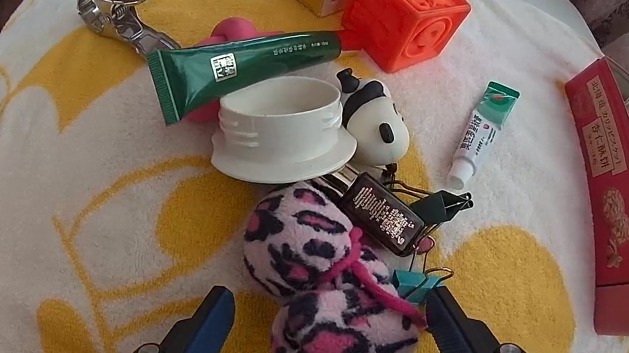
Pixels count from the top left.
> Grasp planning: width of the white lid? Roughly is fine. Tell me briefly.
I'd estimate 2 inches.
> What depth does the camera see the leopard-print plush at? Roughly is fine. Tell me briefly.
About 4 inches from the camera.
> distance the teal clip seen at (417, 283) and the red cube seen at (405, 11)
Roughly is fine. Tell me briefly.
Roughly 5 inches in a straight line.
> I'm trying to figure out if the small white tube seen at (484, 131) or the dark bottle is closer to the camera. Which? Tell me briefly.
Pretty sure it's the dark bottle.
